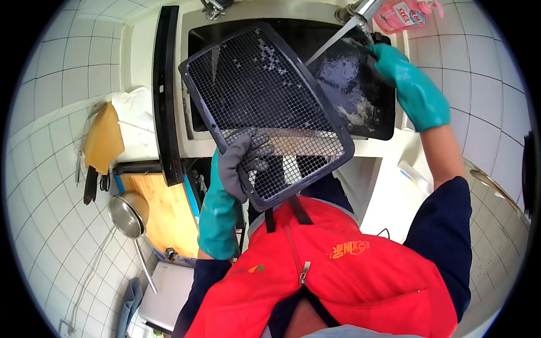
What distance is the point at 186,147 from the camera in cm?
51.8

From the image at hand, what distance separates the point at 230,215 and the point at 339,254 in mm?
245

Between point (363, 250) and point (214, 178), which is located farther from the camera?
point (214, 178)

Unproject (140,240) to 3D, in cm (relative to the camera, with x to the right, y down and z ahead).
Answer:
(-69.2, 34.9, 67.9)

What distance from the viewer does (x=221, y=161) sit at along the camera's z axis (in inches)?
13.33

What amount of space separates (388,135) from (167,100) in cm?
62.9

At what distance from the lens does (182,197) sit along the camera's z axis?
54.0 centimetres

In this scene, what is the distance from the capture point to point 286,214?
487 millimetres

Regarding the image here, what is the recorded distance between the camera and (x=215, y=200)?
35.4 centimetres

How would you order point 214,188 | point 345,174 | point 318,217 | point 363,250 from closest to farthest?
1. point 363,250
2. point 214,188
3. point 318,217
4. point 345,174

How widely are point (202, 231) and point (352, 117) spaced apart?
0.48m

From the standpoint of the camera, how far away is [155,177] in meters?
0.51

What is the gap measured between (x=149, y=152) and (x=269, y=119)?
45.2 cm

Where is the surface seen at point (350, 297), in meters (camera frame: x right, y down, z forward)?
(0.092, 0.141, 0.147)

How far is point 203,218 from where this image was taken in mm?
364

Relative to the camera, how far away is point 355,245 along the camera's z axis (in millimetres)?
213

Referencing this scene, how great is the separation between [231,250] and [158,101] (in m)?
0.46

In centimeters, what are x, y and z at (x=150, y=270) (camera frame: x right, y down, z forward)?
(-71.0, 56.4, 72.4)

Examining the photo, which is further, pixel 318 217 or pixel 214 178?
pixel 318 217

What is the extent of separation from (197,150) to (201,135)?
7.7 cm

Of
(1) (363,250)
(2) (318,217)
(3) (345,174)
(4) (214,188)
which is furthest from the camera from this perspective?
(3) (345,174)

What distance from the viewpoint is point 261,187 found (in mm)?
368

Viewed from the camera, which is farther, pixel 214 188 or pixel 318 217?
pixel 318 217
